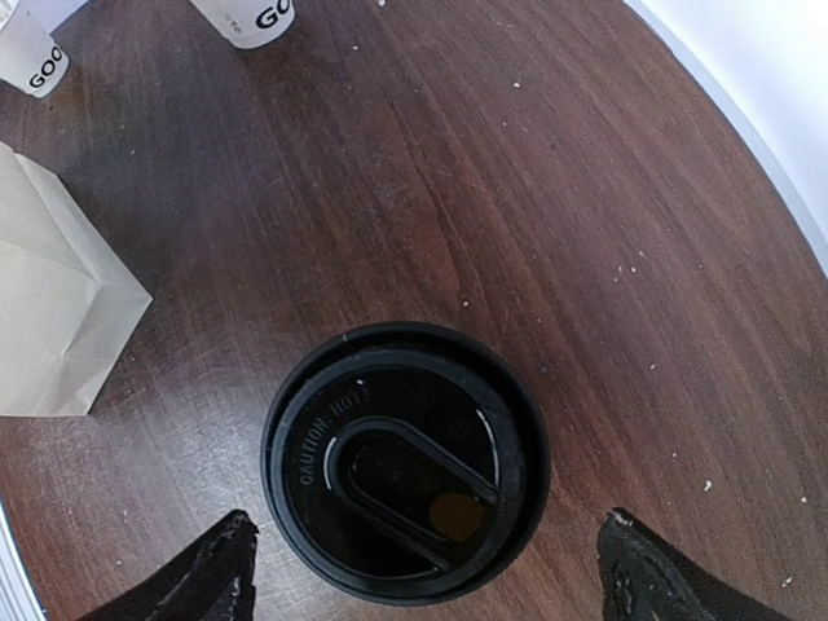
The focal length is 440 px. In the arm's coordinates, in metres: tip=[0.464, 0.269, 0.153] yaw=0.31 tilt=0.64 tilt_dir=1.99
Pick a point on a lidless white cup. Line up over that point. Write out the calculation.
Lidless white cup: at (249, 25)
Going straight down, the gripper lands at: (432, 522)
Gap right in the picture: about -0.138 m
Gap up in the picture: about 0.307 m
Picture right, in the arm's axes = (cos(yaw), sin(yaw)) = (cos(0.31), sin(0.31)) = (0.952, 0.305)
Picture up, in the arm's axes = (-sin(yaw), cos(yaw)) = (-0.305, 0.952)
Move = gap right * picture right + gap up * picture up = -0.138 * (0.952, 0.305) + 0.307 * (-0.305, 0.952) = (-0.225, 0.250) m
Goal = tip + move = (0.464, 0.269) + (-0.225, 0.250) = (0.239, 0.519) m
Length of the move = sqrt((-0.225)^2 + 0.250^2) = 0.336 m
Already lined up (within 0.02 m)? 0.336 >= 0.02, so no
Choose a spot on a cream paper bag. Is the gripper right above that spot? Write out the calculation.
Cream paper bag: at (73, 304)
Going straight down, the gripper lands at: (432, 522)
Gap right in the picture: about -0.211 m
Gap up in the picture: about 0.082 m
Picture right, in the arm's axes = (cos(yaw), sin(yaw)) = (cos(0.31), sin(0.31)) = (0.952, 0.305)
Picture up, in the arm's axes = (-sin(yaw), cos(yaw)) = (-0.305, 0.952)
Move = gap right * picture right + gap up * picture up = -0.211 * (0.952, 0.305) + 0.082 * (-0.305, 0.952) = (-0.226, 0.014) m
Goal = tip + move = (0.464, 0.269) + (-0.226, 0.014) = (0.238, 0.283) m
Length of the move = sqrt((-0.226)^2 + 0.014^2) = 0.226 m
Lined up (within 0.02 m)? 0.226 >= 0.02, so no
